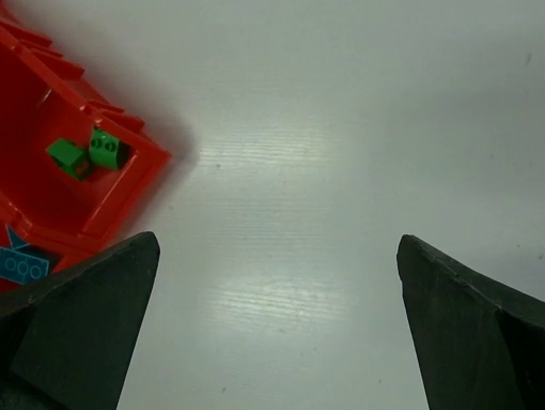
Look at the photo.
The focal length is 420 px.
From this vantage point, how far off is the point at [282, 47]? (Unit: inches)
approximately 14.6 inches
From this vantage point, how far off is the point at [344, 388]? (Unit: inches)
approximately 14.3 inches
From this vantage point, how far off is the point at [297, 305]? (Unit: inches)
approximately 14.8 inches
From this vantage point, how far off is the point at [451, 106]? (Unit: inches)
approximately 12.9 inches
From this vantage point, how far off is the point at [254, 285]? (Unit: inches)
approximately 15.2 inches
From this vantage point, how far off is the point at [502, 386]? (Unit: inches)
approximately 2.9 inches
